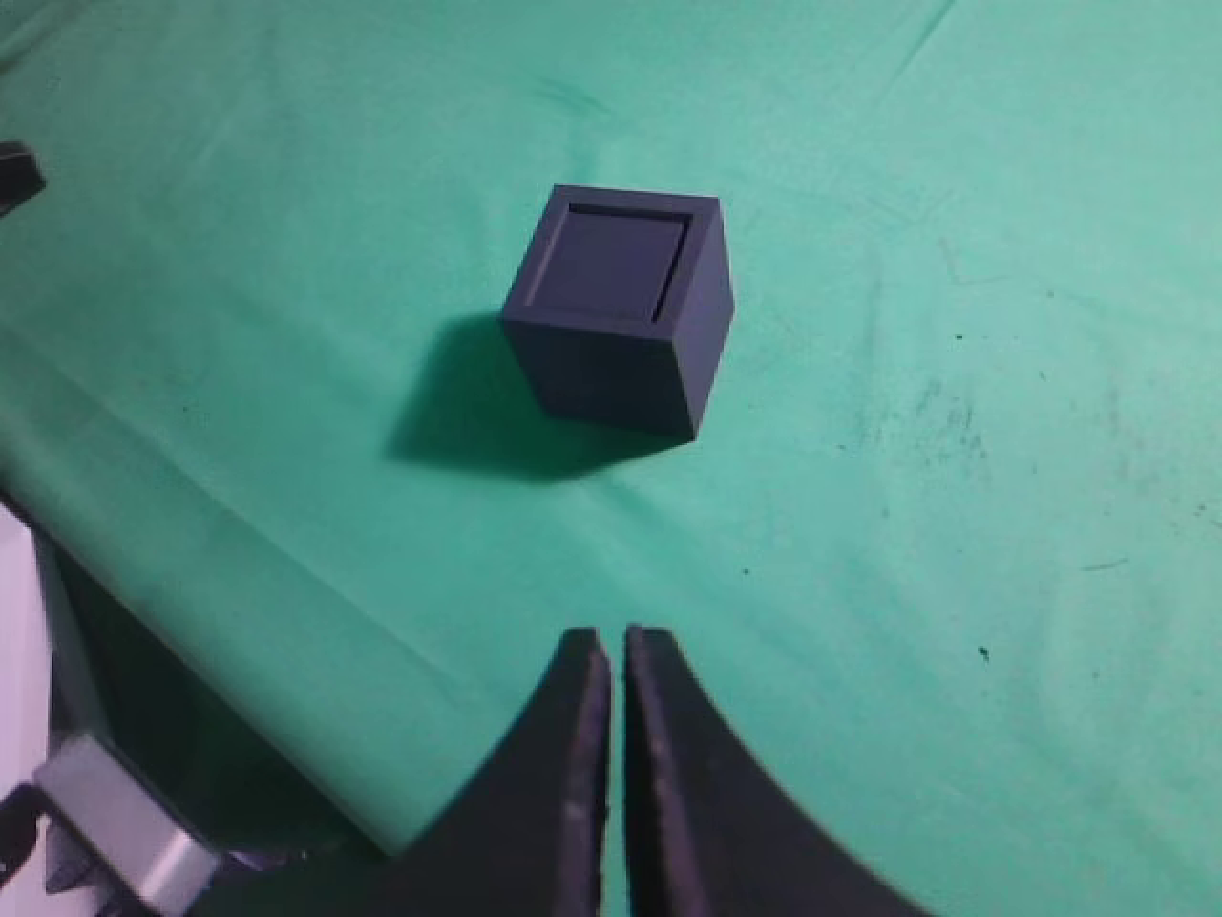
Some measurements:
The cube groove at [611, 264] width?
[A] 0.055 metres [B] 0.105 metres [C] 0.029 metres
A
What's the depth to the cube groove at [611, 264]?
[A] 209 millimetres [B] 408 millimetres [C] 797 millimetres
B
